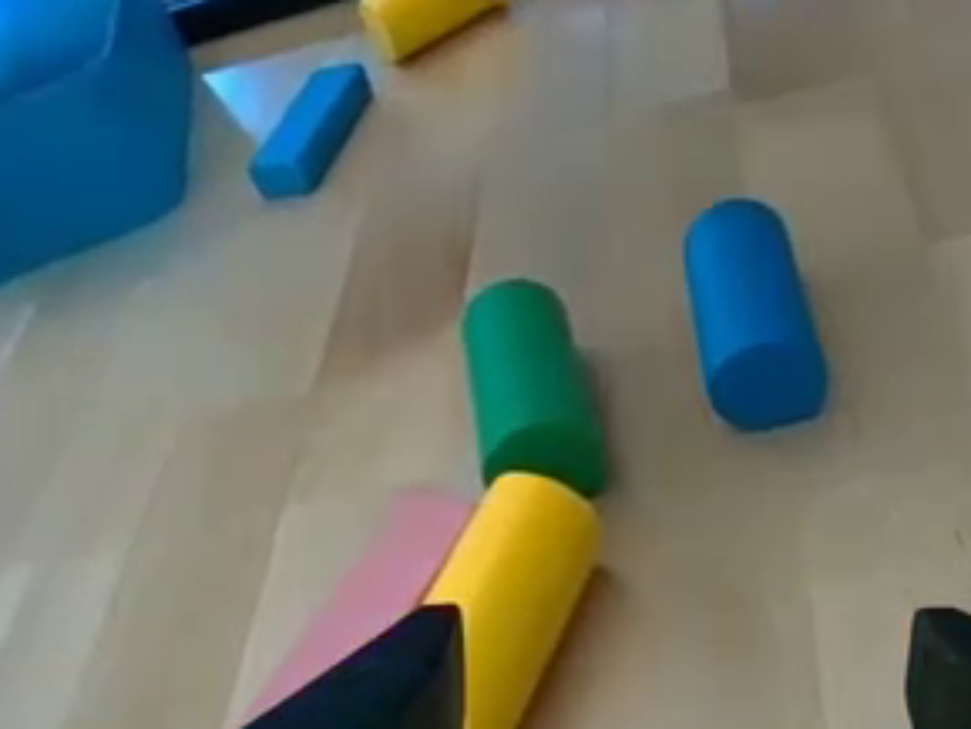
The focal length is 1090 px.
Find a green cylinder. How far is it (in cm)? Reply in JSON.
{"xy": [525, 377], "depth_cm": 27.1}
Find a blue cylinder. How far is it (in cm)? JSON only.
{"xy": [754, 314], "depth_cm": 26.2}
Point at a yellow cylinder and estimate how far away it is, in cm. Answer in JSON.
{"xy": [522, 606], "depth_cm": 23.1}
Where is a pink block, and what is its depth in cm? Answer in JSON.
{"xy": [357, 606], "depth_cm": 25.5}
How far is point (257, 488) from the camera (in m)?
0.318
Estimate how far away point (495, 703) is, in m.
0.222
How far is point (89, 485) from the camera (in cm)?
34.3
